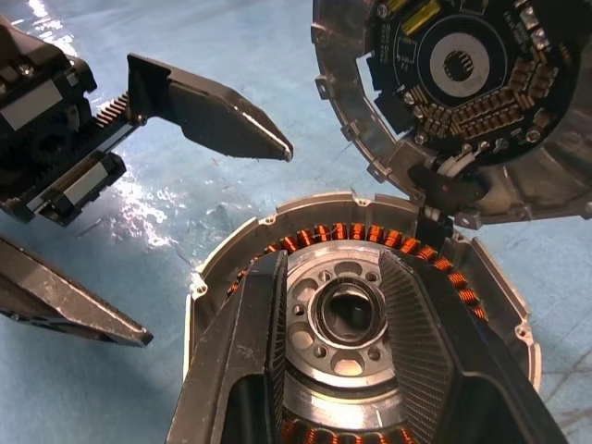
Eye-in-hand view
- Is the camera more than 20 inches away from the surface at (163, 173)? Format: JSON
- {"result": false}
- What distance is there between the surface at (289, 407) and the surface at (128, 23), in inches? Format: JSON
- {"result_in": 20.2}
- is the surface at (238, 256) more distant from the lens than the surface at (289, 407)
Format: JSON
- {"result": true}
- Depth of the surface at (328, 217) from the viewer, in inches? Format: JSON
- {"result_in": 5.2}
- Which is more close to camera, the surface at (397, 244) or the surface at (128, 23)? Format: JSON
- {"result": "surface at (397, 244)"}
